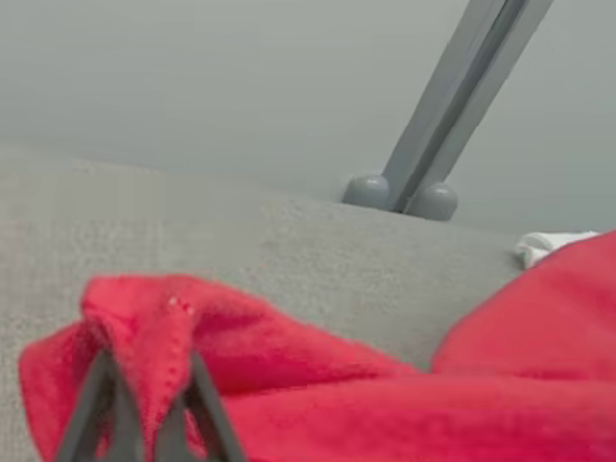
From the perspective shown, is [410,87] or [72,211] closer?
[72,211]

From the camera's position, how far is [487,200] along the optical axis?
0.741 metres

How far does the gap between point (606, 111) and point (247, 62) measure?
0.322 meters

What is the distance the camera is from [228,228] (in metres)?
0.306

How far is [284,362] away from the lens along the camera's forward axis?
0.452ft

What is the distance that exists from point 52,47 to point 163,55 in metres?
0.087

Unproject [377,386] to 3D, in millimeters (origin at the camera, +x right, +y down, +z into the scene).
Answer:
(13, 31, 145)

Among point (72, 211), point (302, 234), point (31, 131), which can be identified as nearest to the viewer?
point (72, 211)

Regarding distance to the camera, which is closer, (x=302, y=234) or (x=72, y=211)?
(x=72, y=211)

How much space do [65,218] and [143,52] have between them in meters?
0.333

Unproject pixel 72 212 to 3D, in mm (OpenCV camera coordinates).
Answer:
(-92, -8, 277)

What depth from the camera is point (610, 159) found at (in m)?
0.734

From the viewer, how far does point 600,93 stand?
2.268ft

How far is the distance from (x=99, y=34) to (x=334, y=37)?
0.184 m

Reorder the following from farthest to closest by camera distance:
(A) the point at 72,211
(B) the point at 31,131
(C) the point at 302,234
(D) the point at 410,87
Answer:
(D) the point at 410,87, (B) the point at 31,131, (C) the point at 302,234, (A) the point at 72,211

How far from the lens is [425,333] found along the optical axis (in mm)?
283

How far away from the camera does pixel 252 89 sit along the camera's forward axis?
612 mm

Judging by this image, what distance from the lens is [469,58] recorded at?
64.2 centimetres

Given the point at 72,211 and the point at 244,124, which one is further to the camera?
the point at 244,124

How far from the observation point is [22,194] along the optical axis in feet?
0.909

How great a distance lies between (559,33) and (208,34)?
286mm

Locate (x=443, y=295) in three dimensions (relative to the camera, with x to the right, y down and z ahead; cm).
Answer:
(5.5, 2.7, 31.3)

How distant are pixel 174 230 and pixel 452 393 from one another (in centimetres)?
16.3
